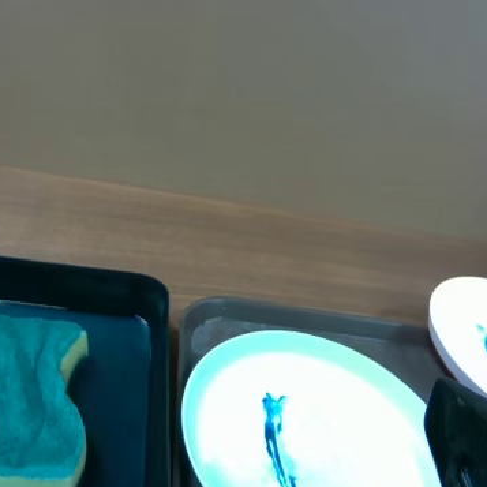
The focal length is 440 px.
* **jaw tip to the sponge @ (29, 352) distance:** 219 mm
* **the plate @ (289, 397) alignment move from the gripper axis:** Right: 62 mm, down: 173 mm
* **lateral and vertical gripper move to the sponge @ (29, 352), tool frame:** Left: 112 mm, down: 112 mm
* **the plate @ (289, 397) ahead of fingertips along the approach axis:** 175 mm
